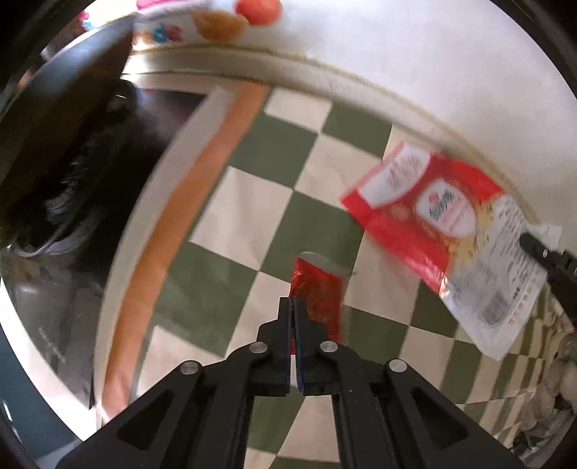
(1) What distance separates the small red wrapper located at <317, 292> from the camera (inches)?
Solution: 7.1 in.
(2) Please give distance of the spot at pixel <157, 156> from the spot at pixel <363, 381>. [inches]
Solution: 10.4 in.
